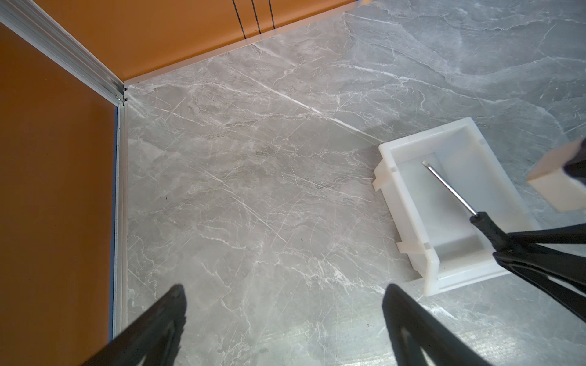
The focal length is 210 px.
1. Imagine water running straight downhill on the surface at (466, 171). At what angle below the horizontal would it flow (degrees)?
approx. 89 degrees
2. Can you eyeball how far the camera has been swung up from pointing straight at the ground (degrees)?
approx. 19 degrees
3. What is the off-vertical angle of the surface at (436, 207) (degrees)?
approx. 88 degrees
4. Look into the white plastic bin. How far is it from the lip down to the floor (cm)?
approx. 7.8 cm
